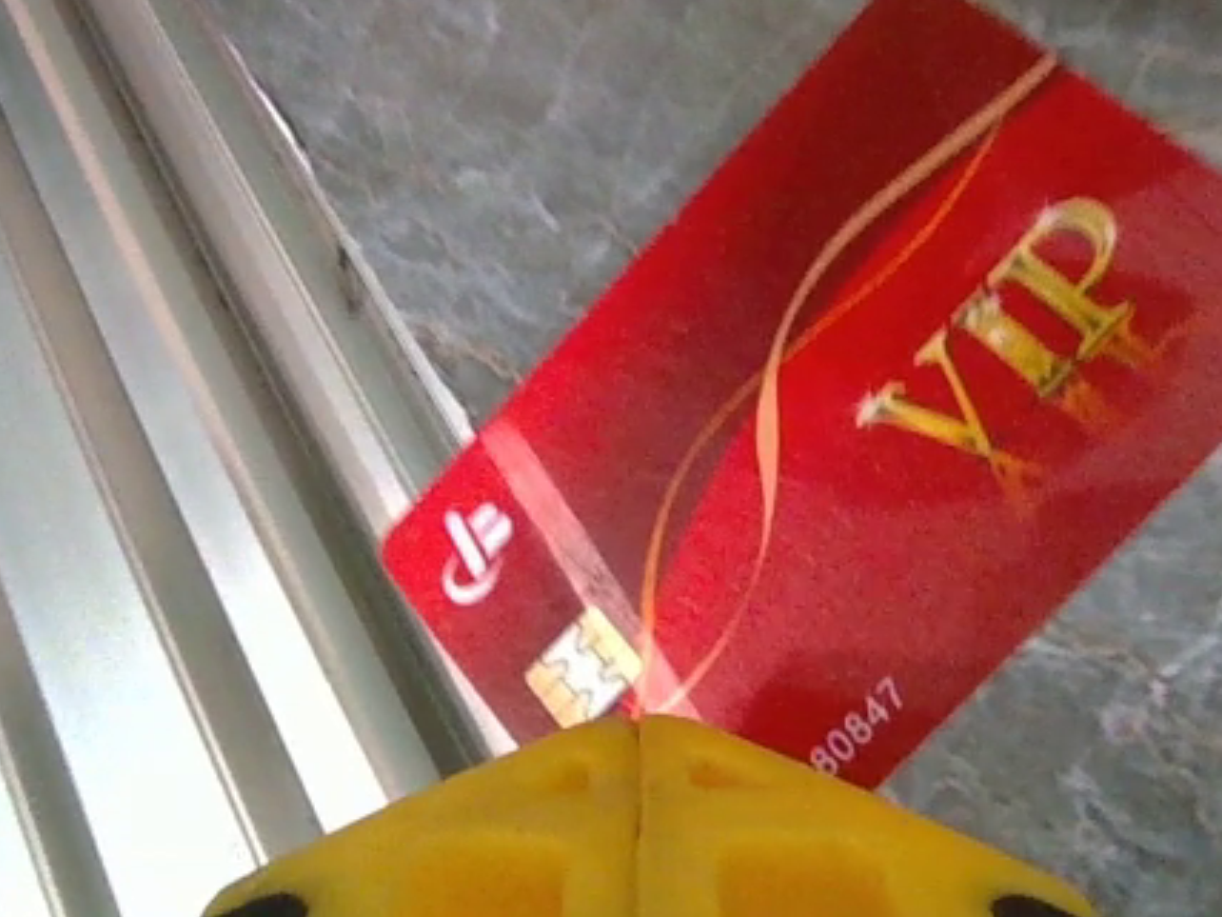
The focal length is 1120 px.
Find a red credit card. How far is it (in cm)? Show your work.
Position in the image: (960, 312)
Endpoints: (655, 240), (1052, 610)
Apparent size = √((1052 − 655)² + (610 − 240)²) = 543 px
True size ≈ 5.3 cm
Depth = focal length × true size / apparent size = 1120 × 5.3 / 543 = 10.9 cm
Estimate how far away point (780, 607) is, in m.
0.106
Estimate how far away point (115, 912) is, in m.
0.130
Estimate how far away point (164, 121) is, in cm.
15.4
